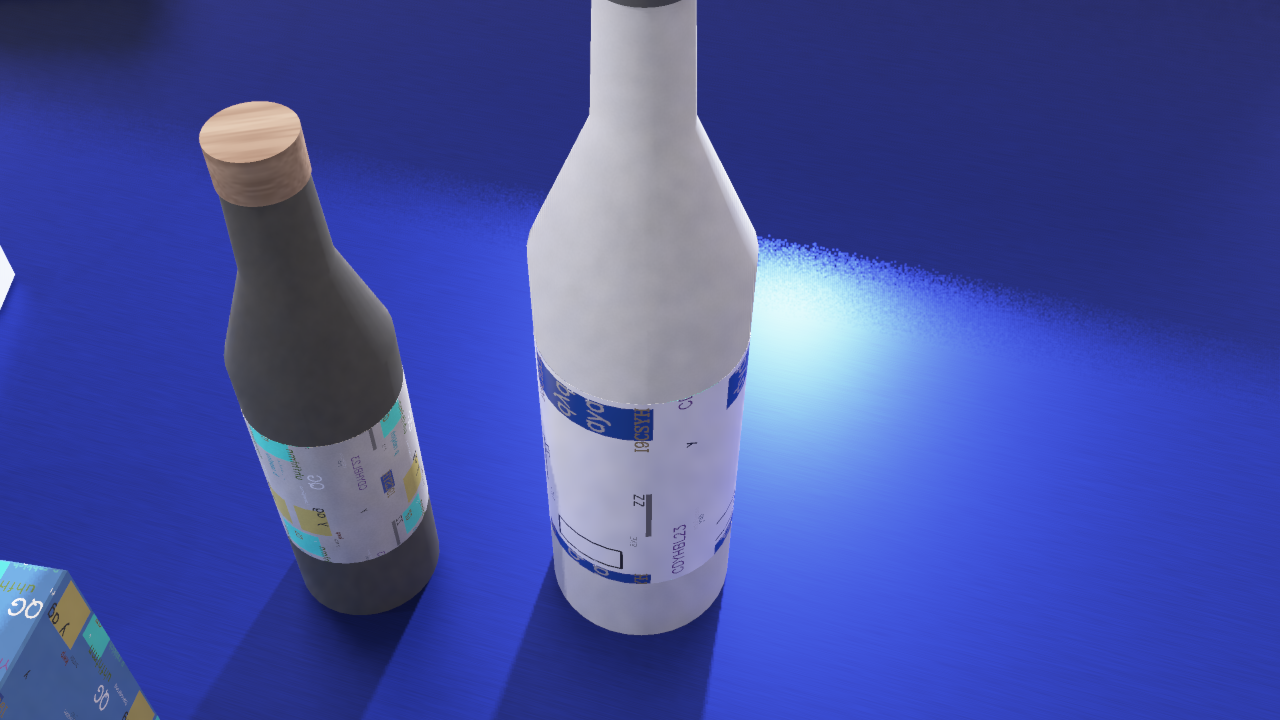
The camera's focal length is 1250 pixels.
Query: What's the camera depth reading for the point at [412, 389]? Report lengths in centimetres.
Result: 61.3 cm
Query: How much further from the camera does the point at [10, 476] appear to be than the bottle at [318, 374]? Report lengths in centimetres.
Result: 15.5 cm
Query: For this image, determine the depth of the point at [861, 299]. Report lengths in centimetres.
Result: 65.6 cm
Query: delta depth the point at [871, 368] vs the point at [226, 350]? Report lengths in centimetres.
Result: 18.7 cm
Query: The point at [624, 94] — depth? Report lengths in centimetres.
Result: 34.8 cm
